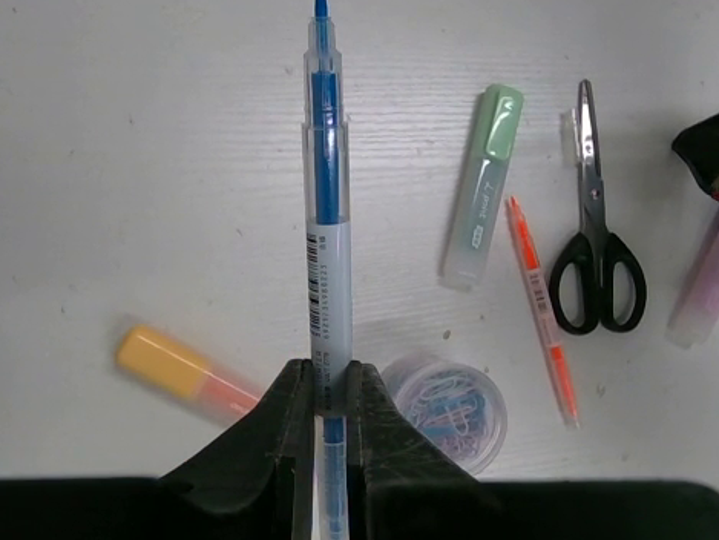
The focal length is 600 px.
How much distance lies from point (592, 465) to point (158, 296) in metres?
0.277

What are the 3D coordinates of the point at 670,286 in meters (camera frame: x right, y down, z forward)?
(0.200, 0.011, 0.384)

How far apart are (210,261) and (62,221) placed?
0.251 feet

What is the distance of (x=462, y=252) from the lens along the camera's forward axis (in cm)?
34.1

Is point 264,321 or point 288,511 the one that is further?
point 264,321

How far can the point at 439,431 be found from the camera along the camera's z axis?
30.2 centimetres

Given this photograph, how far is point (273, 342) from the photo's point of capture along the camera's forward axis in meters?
0.326

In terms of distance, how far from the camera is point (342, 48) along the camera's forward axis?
34.4cm

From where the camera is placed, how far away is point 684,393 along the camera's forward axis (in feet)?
1.254

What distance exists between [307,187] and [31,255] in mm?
232

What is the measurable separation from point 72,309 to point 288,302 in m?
0.111

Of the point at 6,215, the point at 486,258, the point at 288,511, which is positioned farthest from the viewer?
the point at 486,258

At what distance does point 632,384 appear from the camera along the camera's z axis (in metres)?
0.374

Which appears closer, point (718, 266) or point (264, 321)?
point (264, 321)

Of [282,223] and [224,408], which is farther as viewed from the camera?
[282,223]

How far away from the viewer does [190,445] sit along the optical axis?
12.34 inches

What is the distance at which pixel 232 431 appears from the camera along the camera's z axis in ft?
0.317

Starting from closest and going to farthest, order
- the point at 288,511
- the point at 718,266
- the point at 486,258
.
the point at 288,511
the point at 486,258
the point at 718,266

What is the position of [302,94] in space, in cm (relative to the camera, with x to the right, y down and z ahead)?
(-3.1, -9.6, 33.7)

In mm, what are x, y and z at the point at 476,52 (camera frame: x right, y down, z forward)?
(69, -128, 362)

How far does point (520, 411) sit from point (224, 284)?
189 mm

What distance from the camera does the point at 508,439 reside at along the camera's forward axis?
0.354 meters

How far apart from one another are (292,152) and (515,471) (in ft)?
0.748
